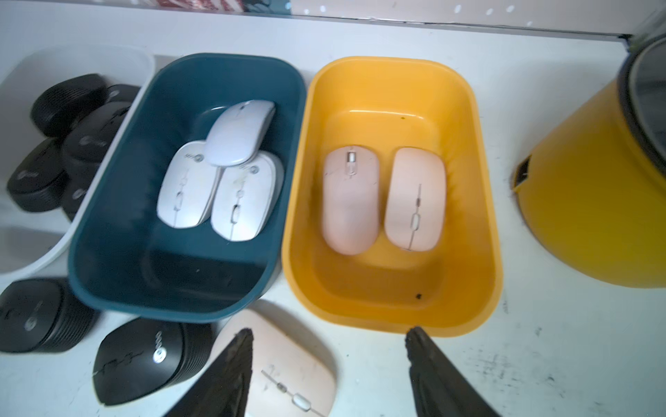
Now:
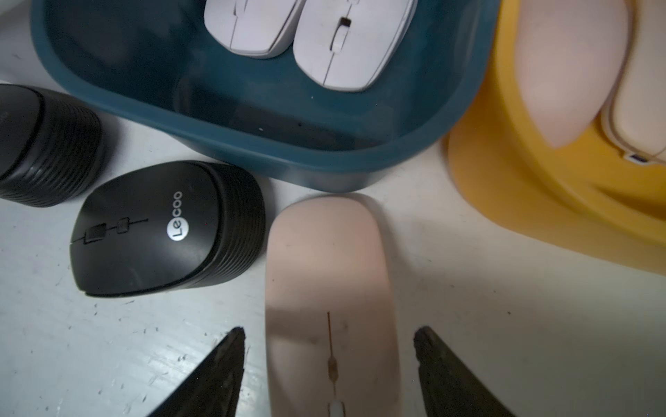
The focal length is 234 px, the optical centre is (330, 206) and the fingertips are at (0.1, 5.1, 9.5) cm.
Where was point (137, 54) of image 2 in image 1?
[116, 247]
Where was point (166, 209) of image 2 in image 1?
[152, 345]
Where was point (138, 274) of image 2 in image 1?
[138, 386]
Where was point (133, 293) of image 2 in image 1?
[135, 398]
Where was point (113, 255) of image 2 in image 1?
[122, 378]
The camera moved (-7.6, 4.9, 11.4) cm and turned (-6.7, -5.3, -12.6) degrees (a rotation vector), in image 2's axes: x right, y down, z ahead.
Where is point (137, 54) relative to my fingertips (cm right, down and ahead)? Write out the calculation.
Match in image 1: (116, 247)
Lens distortion: small, but non-square pixels can throw off triangulation
Depth by eye ≈ 11.7 cm
Right of the camera ≈ -9.7 cm
Down from the camera ≈ -7.1 cm
Offset = (right, down, depth) - fingertips = (-9.7, -7.1, 11.7) - (0.1, 5.1, 9.5) = (-9.8, -12.2, 2.2) cm
Would the fingertips close on that exact spot? no
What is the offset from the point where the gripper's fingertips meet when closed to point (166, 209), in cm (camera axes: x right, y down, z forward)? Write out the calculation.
Match in image 1: (152, 345)
Lens distortion: small, but non-square pixels can throw off triangulation
Depth by eye ≈ 10.4 cm
Right of the camera = (x - centre x) · depth / focal length = (166 - 330) · 10.4 / 234 = -7.3 cm
Down from the camera = (y - centre y) · depth / focal length = (209 - 206) · 10.4 / 234 = 0.1 cm
Offset = (right, down, depth) - fingertips = (-7.3, 0.1, 10.4) - (0.1, 5.1, 9.5) = (-7.4, -5.0, 0.9) cm
Would the fingertips close on that exact spot? no
